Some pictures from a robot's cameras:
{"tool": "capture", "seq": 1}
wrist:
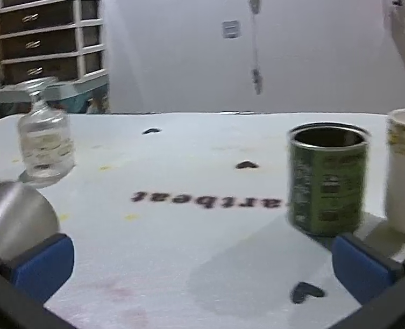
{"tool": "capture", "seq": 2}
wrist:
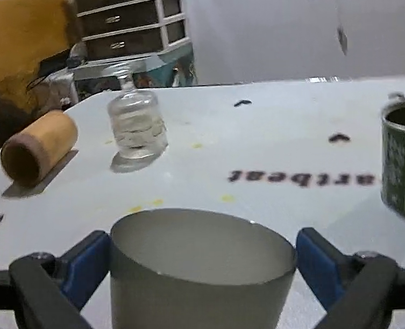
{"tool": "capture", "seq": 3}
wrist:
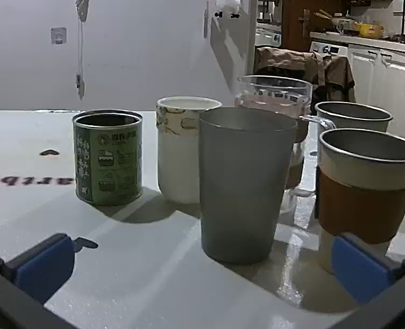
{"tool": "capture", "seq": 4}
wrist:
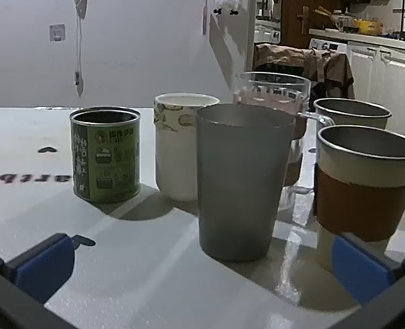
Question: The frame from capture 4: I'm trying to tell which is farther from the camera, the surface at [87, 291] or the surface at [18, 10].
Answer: surface at [18, 10]

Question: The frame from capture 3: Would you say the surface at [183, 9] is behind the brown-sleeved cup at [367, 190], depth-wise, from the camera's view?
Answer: yes

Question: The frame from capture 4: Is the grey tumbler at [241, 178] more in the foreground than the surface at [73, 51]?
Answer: yes

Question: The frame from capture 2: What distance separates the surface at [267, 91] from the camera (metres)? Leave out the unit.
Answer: 0.68

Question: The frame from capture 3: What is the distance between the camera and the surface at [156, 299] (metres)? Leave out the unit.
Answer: 0.26

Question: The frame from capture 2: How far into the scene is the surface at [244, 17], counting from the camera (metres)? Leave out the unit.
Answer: 1.28

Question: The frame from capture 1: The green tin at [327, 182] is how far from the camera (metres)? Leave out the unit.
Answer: 0.31

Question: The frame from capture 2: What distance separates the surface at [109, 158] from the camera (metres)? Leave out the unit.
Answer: 0.55

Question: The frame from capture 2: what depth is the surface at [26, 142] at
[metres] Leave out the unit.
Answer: 0.49

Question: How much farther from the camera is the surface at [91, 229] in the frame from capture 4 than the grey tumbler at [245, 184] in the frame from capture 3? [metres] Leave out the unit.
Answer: 0.06

